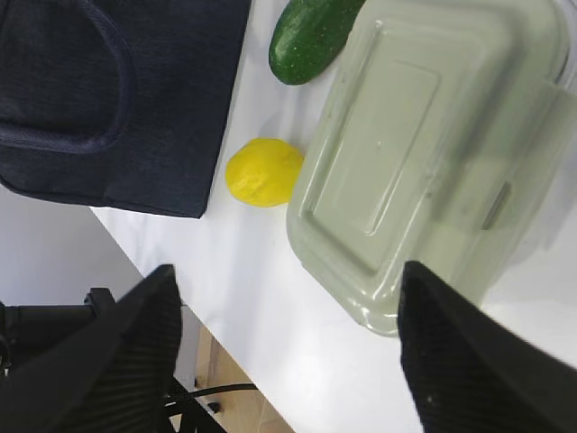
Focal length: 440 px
(1) The lemon, left or right of the fingertips, and how much, in centimetres?
Solution: 1.3 cm left.
(2) How much should the hand move up or down, in its own frame, to line up with the cucumber, in centimetres?
Solution: 5.7 cm up.
(3) How far in the gripper's pointing direction does the lemon lie beyond the fingertips, in centimetres?
Solution: 17.5 cm.
(4) Find the gripper displacement, left-right and up-down in the camera view, that aligns it with the bag near (117,86). Report lengths in centimetres.
Solution: 12.5 cm left; 1.1 cm up.
(5) How far must the arm move sideways so the gripper is aligned with the cucumber, in centimetres?
Solution: 2.0 cm right.
(6) Forward distance along the gripper's pointing direction, fingertips to the bag near (117,86), in centimetres?
Solution: 25.1 cm.
